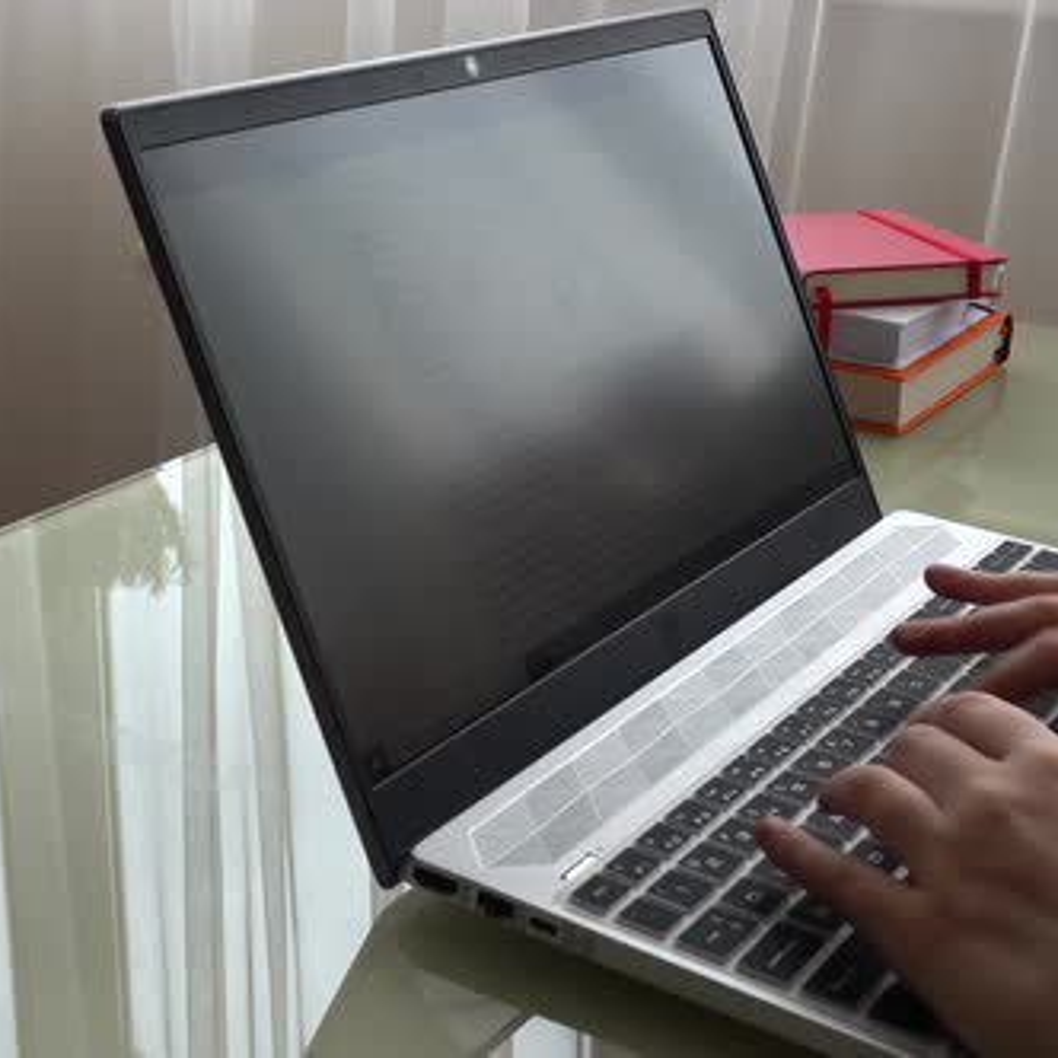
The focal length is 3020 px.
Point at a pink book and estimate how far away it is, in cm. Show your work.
Pixel: (890, 259)
Edges: (795, 250), (1005, 272)
Size in the image = √((1005 − 795)² + (272 − 250)²) = 211 px
Physical size ≈ 10.1 cm
Depth = focal length × physical size ÷ size in the image = 3020 × 10.1 ÷ 211 = 144.6 cm
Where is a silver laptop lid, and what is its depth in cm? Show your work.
Pixel: (495, 384)
Edges: (431, 58), (559, 740)
Size in the image = √((559 − 431)² + (740 − 58)²) = 694 px
Physical size ≈ 24.2 cm
Depth = focal length × physical size ÷ size in the image = 3020 × 24.2 ÷ 694 = 105.3 cm
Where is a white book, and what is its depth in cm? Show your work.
Pixel: (900, 329)
Edges: (830, 348), (995, 310)
Size in the image = √((995 − 830)² + (348 − 310)²) = 169 px
Physical size ≈ 7.9 cm
Depth = focal length × physical size ÷ size in the image = 3020 × 7.9 ÷ 169 = 141.2 cm
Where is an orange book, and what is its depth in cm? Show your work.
Pixel: (922, 377)
Edges: (846, 409), (1011, 339)
Size in the image = √((1011 − 846)² + (409 − 339)²) = 179 px
Physical size ≈ 8.5 cm
Depth = focal length × physical size ÷ size in the image = 3020 × 8.5 ÷ 179 = 143.4 cm
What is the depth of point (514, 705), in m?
1.02
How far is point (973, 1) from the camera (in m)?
1.88
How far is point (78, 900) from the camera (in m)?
0.98
